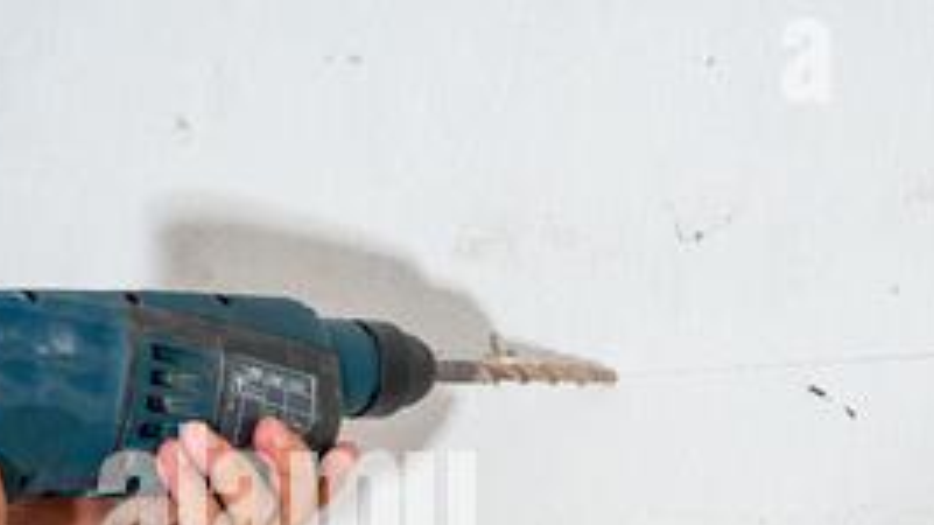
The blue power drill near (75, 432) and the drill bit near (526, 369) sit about 20.5 cm from each other.
